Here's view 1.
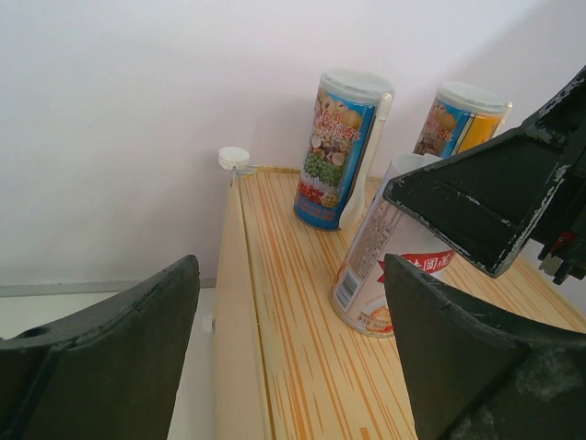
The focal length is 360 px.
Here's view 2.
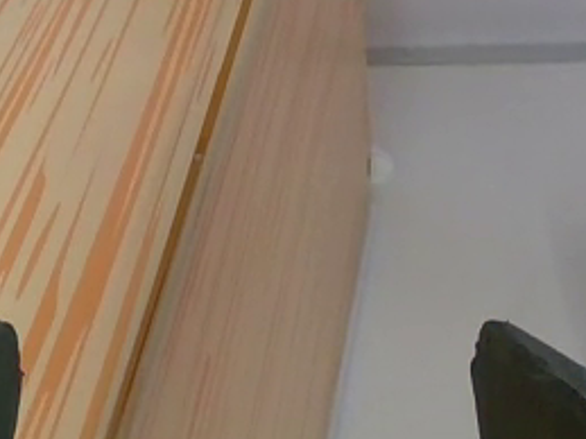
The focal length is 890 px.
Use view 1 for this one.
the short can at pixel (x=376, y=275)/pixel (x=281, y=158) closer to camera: The short can at pixel (x=376, y=275).
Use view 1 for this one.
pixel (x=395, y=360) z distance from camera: 252 millimetres.
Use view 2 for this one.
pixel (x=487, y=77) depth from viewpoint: 698 millimetres.
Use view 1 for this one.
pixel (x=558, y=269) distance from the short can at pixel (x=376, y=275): 102 millimetres.
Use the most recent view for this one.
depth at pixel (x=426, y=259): 603 millimetres.
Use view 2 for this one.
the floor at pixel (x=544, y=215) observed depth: 614 millimetres.
